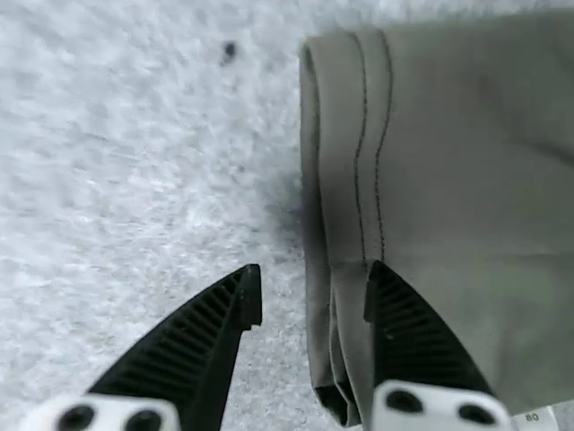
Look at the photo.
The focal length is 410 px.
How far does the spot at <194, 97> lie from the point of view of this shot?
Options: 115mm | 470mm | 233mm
115mm
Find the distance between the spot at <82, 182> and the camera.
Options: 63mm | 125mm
125mm
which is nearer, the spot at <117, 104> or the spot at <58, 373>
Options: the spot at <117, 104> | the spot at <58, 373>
the spot at <117, 104>
